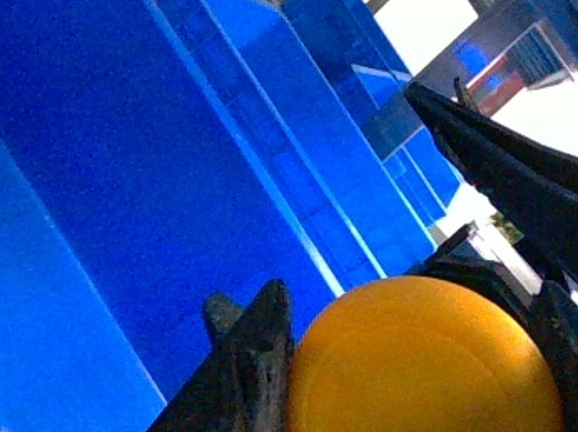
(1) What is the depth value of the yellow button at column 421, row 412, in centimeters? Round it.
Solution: 9 centimeters.
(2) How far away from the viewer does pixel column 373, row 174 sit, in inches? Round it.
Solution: 35 inches.
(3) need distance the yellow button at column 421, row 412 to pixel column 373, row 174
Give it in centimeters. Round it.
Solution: 80 centimeters.
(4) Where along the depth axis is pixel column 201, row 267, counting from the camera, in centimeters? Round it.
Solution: 47 centimeters.
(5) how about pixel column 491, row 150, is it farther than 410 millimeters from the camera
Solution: No.
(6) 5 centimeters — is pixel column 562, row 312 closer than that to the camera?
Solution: No.
